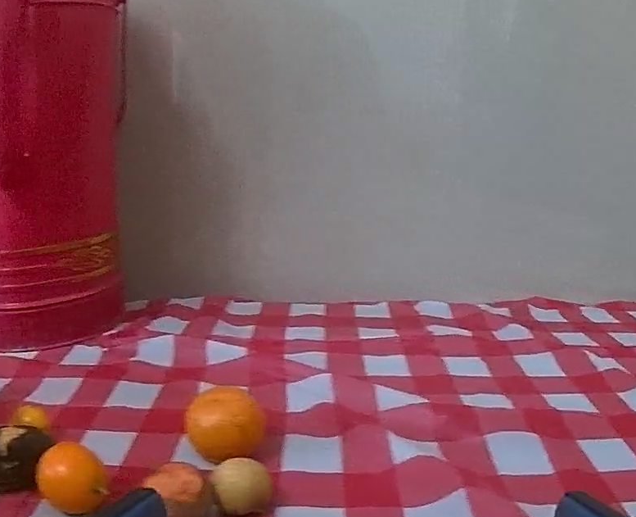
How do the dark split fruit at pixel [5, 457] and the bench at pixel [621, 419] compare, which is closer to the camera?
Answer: The dark split fruit.
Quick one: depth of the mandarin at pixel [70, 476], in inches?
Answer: 9.2 inches.
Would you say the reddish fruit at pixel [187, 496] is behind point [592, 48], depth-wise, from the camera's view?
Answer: No.
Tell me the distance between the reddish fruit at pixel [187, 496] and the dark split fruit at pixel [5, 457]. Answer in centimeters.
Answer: 9.2 centimeters.
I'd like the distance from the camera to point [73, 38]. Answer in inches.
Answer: 16.1 inches.
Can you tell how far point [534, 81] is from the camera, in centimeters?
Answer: 54.3 centimeters.
